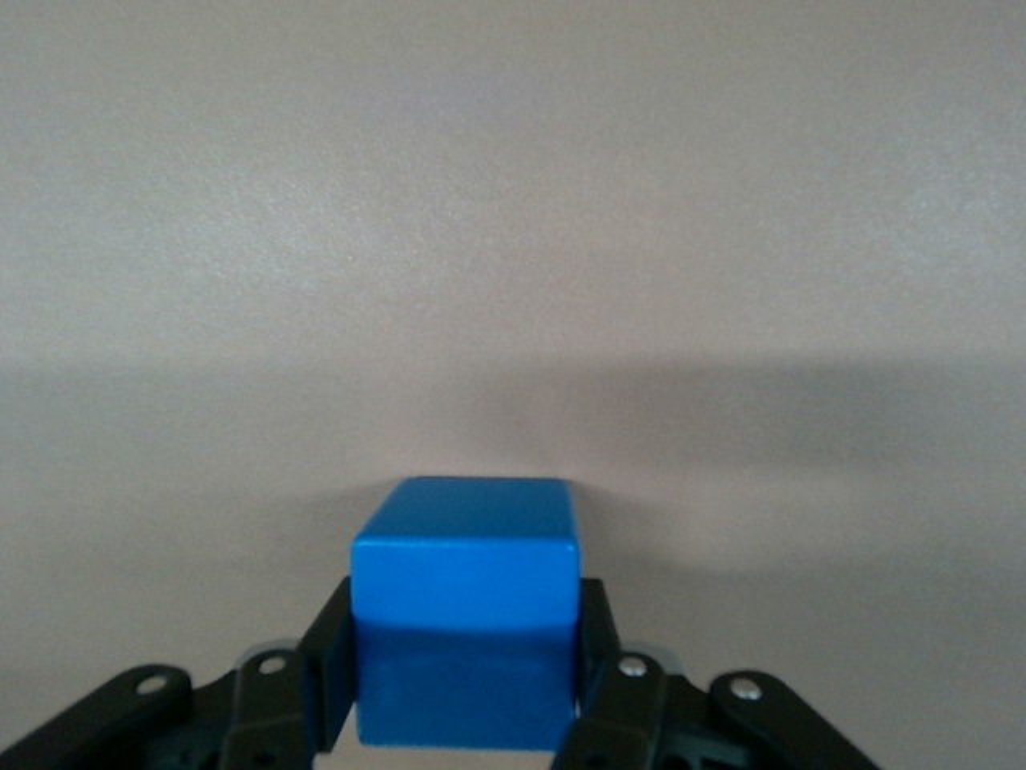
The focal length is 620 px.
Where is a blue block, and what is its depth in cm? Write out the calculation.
Position in the image: (465, 562)
Edges: (353, 614), (576, 614)
Apparent size = 576 − 353 = 223 px
Actual size ≈ 4.7 cm
Depth = focal length × actual size ÷ apparent size = 620 × 4.7 ÷ 223 = 13.1 cm
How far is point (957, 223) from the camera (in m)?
0.162
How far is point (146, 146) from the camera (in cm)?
17.4
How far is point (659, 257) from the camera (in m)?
0.168
